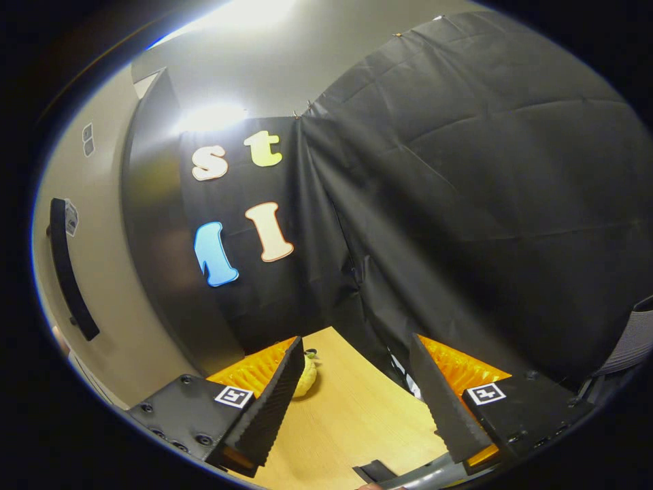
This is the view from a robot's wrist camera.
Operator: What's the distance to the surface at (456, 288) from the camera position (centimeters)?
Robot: About 56.2 centimeters.
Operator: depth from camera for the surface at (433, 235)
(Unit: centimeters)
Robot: About 59.2 centimeters.
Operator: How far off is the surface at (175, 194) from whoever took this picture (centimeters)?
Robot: About 47.1 centimeters.
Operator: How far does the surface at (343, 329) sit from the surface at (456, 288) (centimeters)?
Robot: About 66.4 centimeters.
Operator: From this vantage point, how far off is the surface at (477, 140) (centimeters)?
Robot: About 38.8 centimeters.
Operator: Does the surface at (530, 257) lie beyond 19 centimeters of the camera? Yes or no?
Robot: Yes.
